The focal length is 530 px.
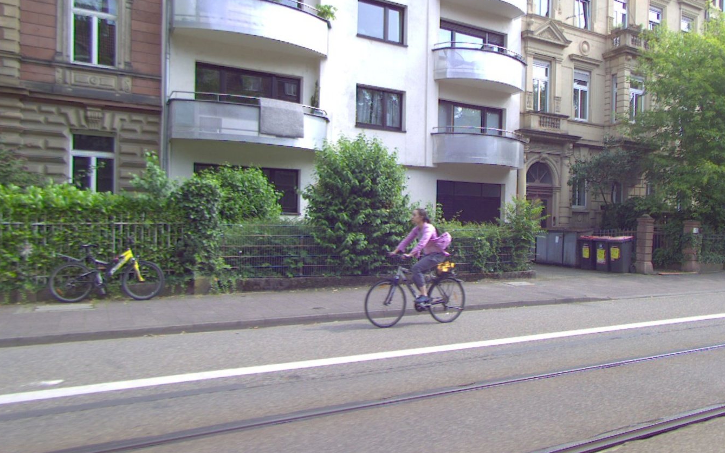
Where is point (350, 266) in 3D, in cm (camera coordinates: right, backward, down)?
(-24, -1180, 84)

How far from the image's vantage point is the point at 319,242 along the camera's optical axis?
1152 cm

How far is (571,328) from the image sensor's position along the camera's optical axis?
746cm

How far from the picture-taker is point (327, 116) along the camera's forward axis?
17.3 metres

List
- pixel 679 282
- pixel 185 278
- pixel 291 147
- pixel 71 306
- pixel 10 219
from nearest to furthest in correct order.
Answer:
pixel 71 306, pixel 10 219, pixel 185 278, pixel 679 282, pixel 291 147

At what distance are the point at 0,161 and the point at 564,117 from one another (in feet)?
64.9

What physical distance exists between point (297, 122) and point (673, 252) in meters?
13.2

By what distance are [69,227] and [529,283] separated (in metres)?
9.41

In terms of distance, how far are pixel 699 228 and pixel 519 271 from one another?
8300mm

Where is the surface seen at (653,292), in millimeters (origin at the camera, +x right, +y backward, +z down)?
(6702, -11802, 1471)

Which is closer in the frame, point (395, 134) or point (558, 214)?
point (395, 134)

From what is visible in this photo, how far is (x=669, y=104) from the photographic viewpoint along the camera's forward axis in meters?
17.4

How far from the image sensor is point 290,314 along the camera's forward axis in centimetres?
832

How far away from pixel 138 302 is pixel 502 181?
1533 centimetres

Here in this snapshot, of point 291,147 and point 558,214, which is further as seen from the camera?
point 558,214

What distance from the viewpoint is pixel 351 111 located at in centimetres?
1771

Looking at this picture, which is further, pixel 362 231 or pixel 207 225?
pixel 362 231

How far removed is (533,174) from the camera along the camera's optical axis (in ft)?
72.2

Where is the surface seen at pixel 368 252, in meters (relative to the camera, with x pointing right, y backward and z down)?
(0.15, -11.86, 0.56)

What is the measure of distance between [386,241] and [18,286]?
683 cm

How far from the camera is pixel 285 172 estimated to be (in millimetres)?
20692

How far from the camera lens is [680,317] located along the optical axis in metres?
8.30

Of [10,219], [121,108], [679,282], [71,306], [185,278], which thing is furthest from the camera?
[121,108]
